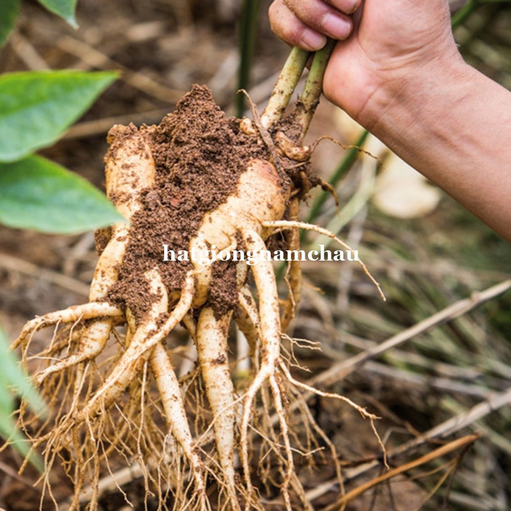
The true length of the soil clump on root near column 184, row 196, not its pixel size, is 132 millimeters.
The freshly dug root near column 193, row 290 has a width of 198 millimeters.
The physical width of the plant stem near column 313, row 87 comes out to 10 millimeters.
The z-distance from the camera to the pale yellow root near column 177, row 414 is 481 millimeters.
